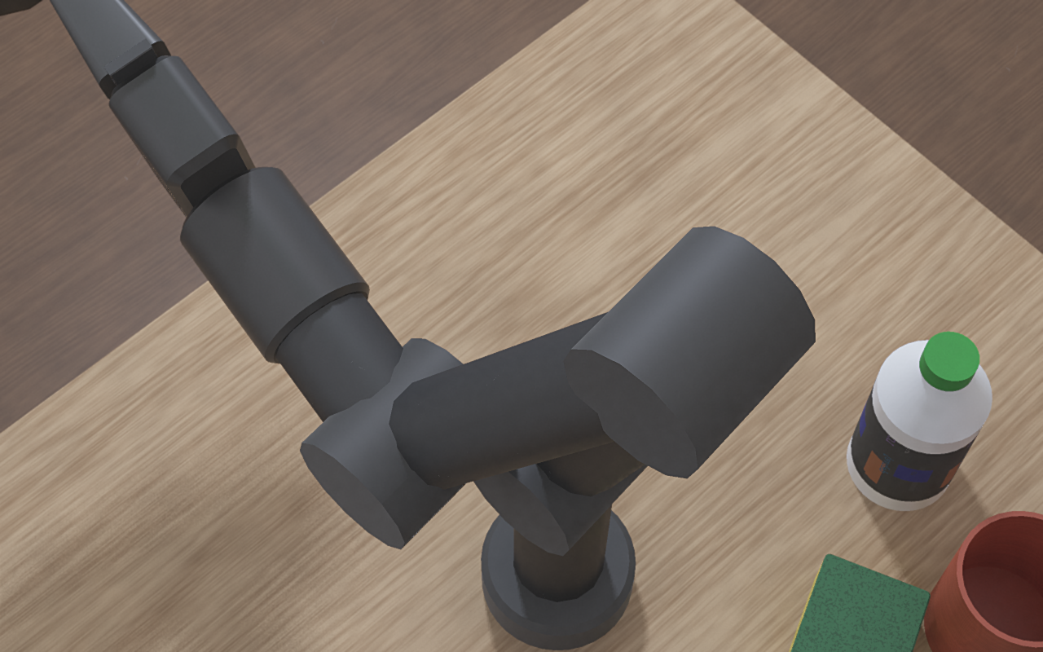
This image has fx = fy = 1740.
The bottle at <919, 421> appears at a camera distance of 0.956 m.
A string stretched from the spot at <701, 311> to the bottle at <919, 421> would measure 0.344 m.
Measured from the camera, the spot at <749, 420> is 1.075 m away.
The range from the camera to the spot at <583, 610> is 0.980 m.
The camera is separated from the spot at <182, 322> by 1.104 m.
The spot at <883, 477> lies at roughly 1.017 m from the camera.
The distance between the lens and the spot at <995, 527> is 0.967 m.
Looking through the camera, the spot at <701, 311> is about 0.653 m away.
